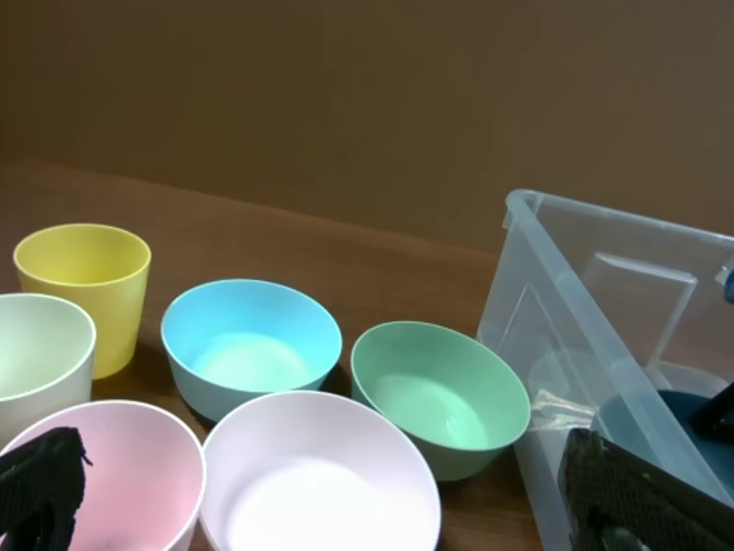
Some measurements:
**Seen from the camera, which is farther off, the spot at pixel (366,410) or the spot at pixel (87,31)? Answer in a sentence.**
The spot at pixel (87,31) is further.

**Which sits in front relative to the camera, the spot at pixel (551,121) or the spot at pixel (248,360)? Answer in a sentence.**
The spot at pixel (248,360) is closer.

**How far into the scene is the spot at pixel (156,86), counting from the camera? Tell me briefly.**
Approximately 548 mm.

**Not the pixel distance, the real one: how far is the spot at pixel (366,410) from the spot at pixel (248,360)? Answer in a sentence.**
They're about 119 mm apart.

